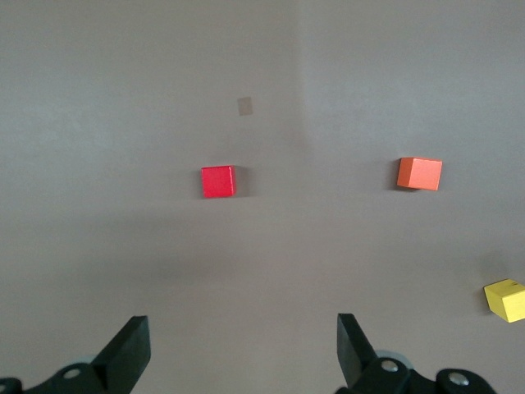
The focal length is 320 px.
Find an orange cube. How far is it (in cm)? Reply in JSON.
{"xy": [419, 173], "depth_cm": 50.8}
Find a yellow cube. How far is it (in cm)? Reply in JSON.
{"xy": [505, 300], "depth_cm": 53.4}
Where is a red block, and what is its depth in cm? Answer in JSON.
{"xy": [218, 181], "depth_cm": 52.1}
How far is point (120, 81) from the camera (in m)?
0.540
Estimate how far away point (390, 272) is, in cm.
57.9
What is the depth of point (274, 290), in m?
0.584
